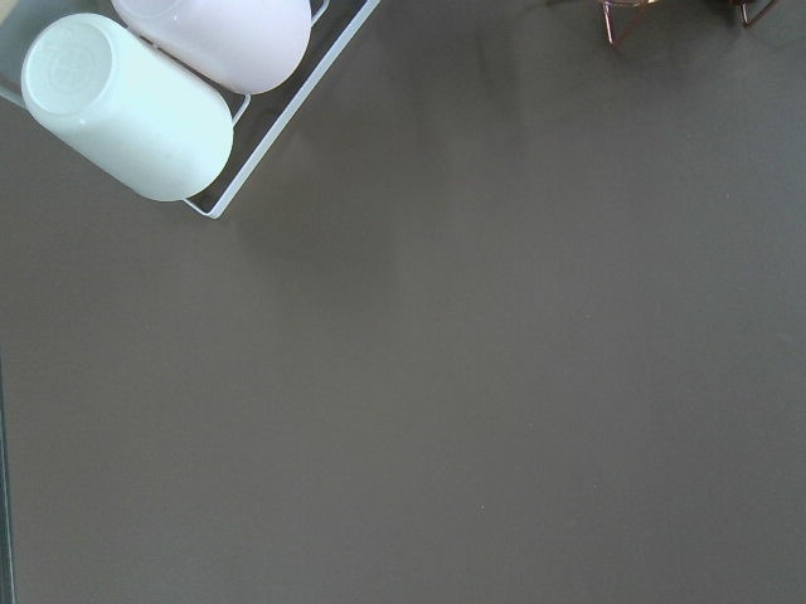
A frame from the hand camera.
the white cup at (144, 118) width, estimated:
5.8 cm.
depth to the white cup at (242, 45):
28.1 cm.
